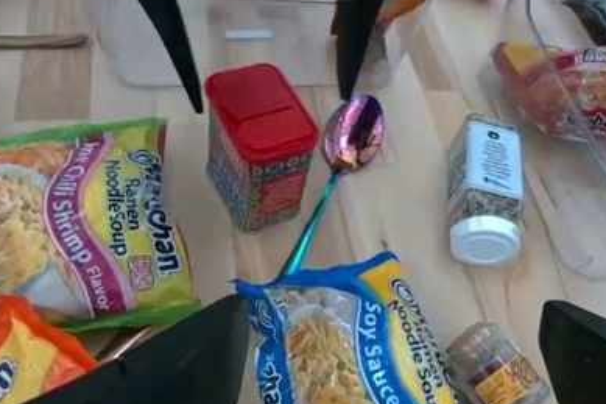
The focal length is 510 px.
> The orange packet at (24,357) would linger in the frame longest under a pan in which direction, left or right?
Left.
> If the camera pans left, does the orange packet at (24,357) leave the frame later or earlier than whatever is at the centre right now?
Later.
